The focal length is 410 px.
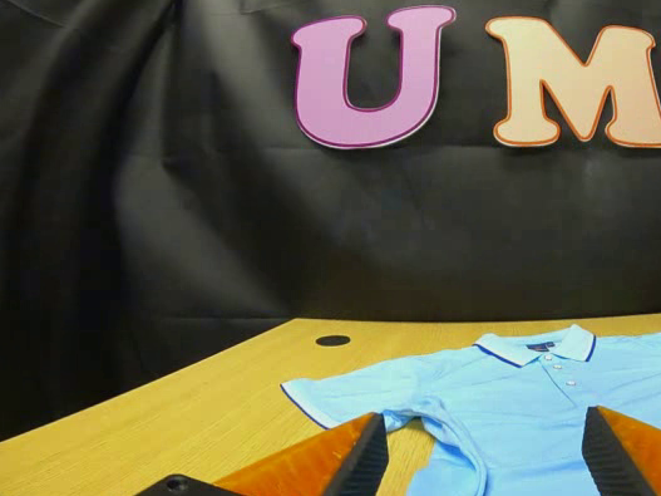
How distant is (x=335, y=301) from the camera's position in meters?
0.732

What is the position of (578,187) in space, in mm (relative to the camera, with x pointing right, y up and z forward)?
(403, 119, 564)

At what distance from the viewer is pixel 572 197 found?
569mm

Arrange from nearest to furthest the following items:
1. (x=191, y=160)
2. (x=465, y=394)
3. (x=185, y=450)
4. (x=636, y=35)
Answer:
(x=185, y=450)
(x=465, y=394)
(x=636, y=35)
(x=191, y=160)

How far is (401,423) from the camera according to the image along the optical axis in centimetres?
29.7

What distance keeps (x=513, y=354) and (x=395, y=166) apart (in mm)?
402

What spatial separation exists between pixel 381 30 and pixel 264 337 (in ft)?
2.147

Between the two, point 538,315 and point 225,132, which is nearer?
point 538,315

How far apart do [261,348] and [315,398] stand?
0.232m

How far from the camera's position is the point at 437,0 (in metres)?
0.635

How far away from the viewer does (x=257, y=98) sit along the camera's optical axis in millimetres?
753

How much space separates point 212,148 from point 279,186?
18.8cm

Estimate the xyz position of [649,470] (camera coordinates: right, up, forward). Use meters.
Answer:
(0.078, -0.072, 0.067)

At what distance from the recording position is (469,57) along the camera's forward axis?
617mm

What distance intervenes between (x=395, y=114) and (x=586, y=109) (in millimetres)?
336

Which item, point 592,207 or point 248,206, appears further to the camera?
point 248,206

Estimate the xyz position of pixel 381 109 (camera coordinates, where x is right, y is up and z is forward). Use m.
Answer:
(0.076, 0.274, 0.669)

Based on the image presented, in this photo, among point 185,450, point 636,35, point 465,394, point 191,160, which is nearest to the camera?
point 185,450

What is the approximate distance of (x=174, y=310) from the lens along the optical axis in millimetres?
818

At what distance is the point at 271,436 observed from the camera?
0.299 m

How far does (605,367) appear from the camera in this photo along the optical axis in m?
0.342

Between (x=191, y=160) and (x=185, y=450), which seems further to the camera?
(x=191, y=160)

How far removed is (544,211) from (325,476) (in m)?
0.621
